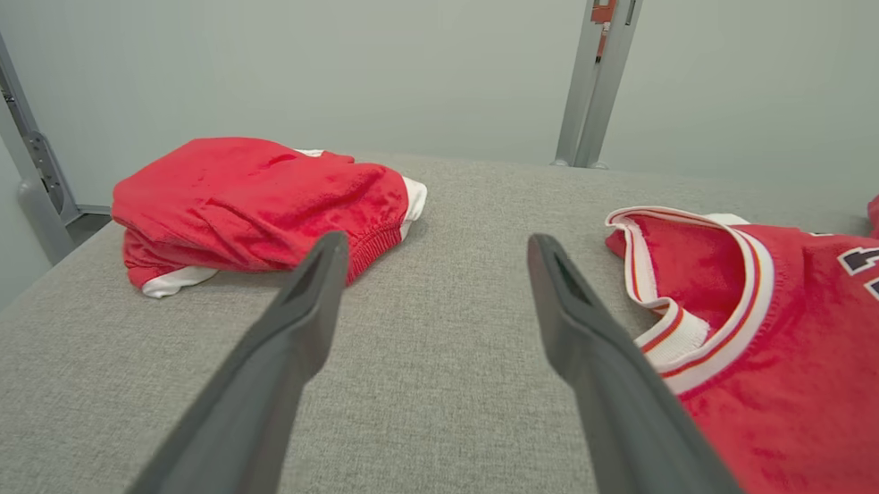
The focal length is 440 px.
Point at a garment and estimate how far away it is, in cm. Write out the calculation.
Position in the image: (231, 205)
Endpoints: (118, 222), (424, 200)
Span in pixels = sqrt((424 - 118)**2 + (222 - 200)**2) = 307 px
Actual span ~ 18.9 cm
Depth = focal length * actual span / span in pixels = 440 * 18.9 / 307 = 27.1 cm
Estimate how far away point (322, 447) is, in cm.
19.3
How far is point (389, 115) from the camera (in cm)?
74.3
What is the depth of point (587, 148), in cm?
75.0
